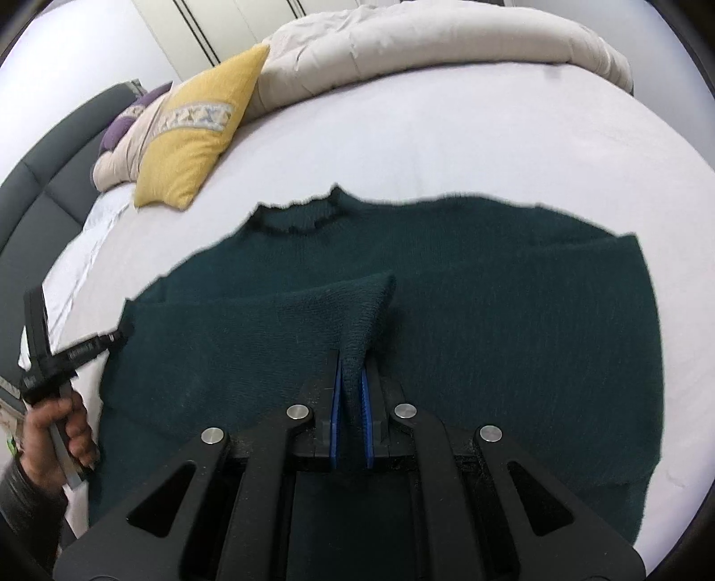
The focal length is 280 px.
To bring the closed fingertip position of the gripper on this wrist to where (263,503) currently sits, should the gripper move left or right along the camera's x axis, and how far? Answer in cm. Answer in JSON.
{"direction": "left", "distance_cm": 2.0}

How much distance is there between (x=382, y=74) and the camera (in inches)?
16.29

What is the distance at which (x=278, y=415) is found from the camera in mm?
79

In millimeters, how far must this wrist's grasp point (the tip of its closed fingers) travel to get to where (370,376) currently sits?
28

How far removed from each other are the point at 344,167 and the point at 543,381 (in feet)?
0.766

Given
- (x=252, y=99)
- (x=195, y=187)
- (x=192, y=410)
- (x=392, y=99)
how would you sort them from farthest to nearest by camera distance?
(x=252, y=99) → (x=195, y=187) → (x=392, y=99) → (x=192, y=410)

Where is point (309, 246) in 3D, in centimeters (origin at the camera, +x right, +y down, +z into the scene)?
(-2.8, -3.3, 19.7)

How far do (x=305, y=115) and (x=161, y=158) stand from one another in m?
0.300

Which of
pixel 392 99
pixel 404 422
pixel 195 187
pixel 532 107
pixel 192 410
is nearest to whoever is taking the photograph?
pixel 404 422

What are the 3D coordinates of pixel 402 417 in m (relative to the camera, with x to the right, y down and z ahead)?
(0.017, 0.039, 0.079)

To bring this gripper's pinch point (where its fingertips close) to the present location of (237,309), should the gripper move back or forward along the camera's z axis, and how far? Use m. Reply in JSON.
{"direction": "forward", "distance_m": 0.044}

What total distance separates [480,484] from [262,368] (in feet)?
0.412

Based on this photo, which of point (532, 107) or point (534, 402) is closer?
point (534, 402)

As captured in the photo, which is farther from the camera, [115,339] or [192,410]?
[115,339]

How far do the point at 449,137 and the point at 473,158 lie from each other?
45 millimetres

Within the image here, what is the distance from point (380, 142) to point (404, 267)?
0.166 m

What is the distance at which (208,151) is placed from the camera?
429 millimetres

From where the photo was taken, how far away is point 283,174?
0.279 meters

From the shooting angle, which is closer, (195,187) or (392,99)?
(392,99)

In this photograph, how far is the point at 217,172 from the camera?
381 mm

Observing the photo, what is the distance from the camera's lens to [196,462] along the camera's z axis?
0.054 m

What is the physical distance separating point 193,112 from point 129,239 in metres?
0.289

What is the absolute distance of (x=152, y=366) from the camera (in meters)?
0.190

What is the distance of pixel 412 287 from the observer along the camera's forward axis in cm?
14.0

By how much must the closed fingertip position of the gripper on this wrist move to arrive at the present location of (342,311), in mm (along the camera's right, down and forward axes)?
(-4, -27, 5)

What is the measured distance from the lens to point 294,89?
1.544ft

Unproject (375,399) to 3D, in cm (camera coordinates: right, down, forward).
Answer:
(0.9, 3.7, 8.9)
